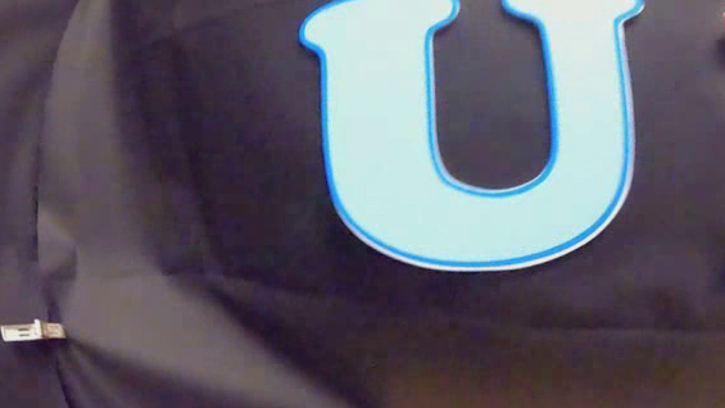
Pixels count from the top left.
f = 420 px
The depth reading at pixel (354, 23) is 35.6 cm.
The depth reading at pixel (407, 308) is 37.7 cm.
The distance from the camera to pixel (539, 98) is 29.3 cm.
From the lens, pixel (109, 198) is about 47.5 cm away.
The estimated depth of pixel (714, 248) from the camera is 24.1 cm.
